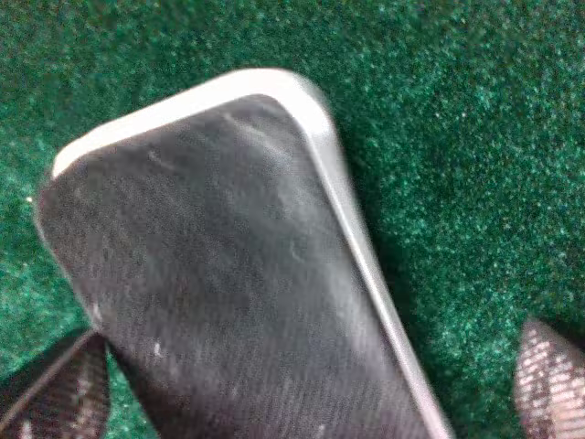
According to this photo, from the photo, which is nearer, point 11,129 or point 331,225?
point 331,225

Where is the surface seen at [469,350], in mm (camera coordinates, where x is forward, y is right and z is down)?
(153, 48, 36)

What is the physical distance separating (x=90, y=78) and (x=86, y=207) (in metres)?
0.041

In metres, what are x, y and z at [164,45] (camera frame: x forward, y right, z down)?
(0.135, -0.031, -0.042)

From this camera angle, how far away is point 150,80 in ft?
0.449

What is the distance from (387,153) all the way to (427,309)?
0.144 ft

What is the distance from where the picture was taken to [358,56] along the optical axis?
0.135 meters

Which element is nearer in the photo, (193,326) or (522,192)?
(193,326)

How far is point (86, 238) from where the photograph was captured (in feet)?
0.372

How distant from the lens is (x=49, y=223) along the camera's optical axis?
114 mm

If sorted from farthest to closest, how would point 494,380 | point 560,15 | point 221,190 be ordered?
point 494,380, point 560,15, point 221,190

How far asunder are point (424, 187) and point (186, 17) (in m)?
0.072

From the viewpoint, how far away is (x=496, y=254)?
0.146 metres

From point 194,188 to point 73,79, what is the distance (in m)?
0.051

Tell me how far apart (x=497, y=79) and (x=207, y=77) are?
70 mm

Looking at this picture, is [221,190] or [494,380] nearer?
[221,190]

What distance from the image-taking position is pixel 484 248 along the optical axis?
14.6 cm

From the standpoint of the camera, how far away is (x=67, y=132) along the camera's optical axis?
0.459 ft

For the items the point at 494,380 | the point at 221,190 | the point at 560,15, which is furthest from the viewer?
the point at 494,380

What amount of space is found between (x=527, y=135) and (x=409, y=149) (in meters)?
0.029

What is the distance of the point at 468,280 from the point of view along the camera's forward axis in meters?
0.148

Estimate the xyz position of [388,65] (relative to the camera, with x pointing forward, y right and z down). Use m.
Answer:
(0.135, 0.023, -0.037)

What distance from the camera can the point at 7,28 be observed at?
0.438 feet
